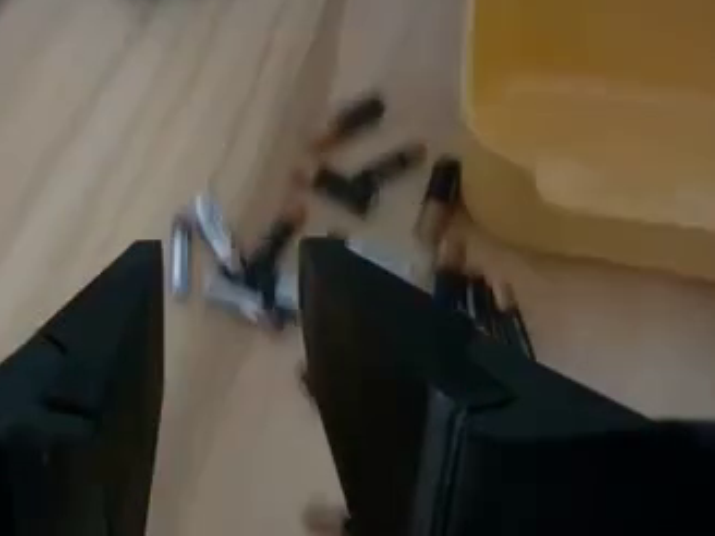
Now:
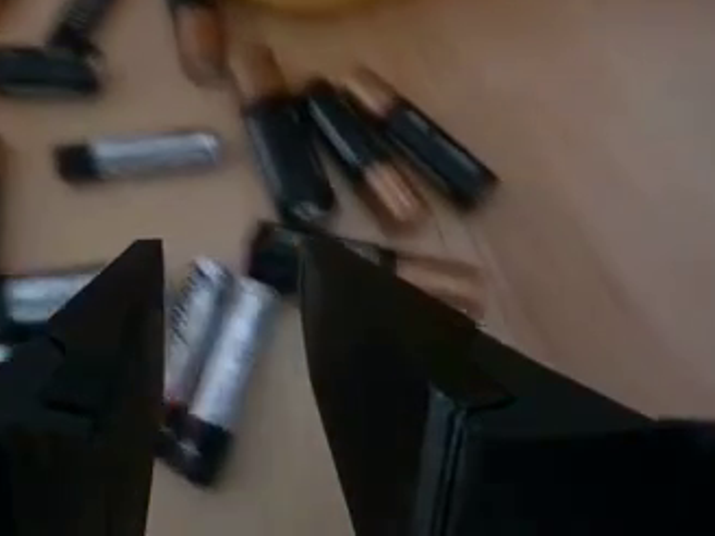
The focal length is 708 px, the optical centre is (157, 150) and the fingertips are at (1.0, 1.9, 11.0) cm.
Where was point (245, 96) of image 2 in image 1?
[438, 262]
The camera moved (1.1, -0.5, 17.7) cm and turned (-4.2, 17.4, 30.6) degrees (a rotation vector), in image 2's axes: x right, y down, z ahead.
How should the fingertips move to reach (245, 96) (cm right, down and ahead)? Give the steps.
Match in image 1: (438, 262)
Lens distortion: small, but the parallax is too slight for a reliable depth
Depth by eye ~ 17.9 cm
Right of the camera = (x - centre x) * depth / focal length = (245 - 157) * 17.9 / 708 = 2.2 cm
Down from the camera = (y - centre y) * depth / focal length = (96 - 150) * 17.9 / 708 = -1.4 cm
Offset = (right, down, depth) - fingertips = (2.2, -1.4, 17.9) - (1.0, 1.9, 11.0) = (1.2, -3.3, 6.9) cm
Is that point where the fingertips would close? no
